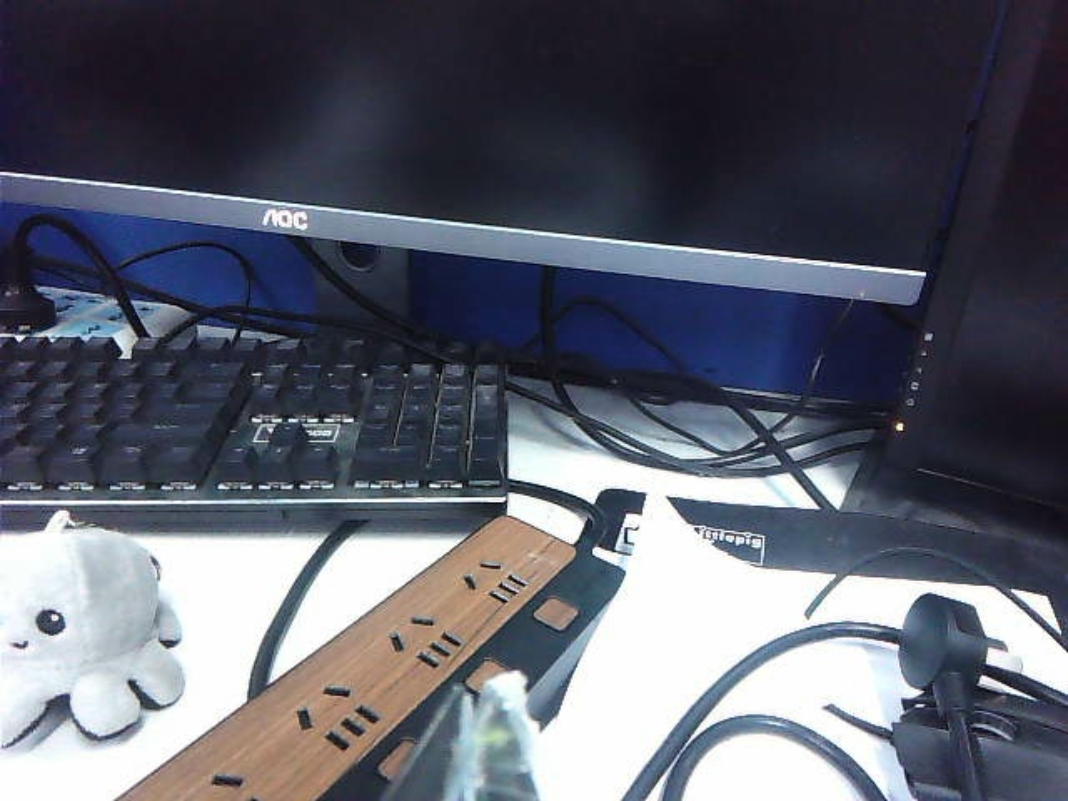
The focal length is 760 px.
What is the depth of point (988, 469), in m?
0.40
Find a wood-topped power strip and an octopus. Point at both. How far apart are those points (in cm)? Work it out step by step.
Wood-topped power strip: pixel (386, 670), depth ≈ 26.4 cm
Octopus: pixel (75, 641), depth ≈ 26.3 cm
Offset in the image plane ≈ 10.8 cm
Depth offset = 26.4 − 26.3 = 0.1 cm
Straight-line distance = √(offset in the image plane² + depth offset²) = √(10.8² + 0.1²) = 10.8 cm
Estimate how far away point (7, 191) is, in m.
0.41
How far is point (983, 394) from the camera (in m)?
0.38
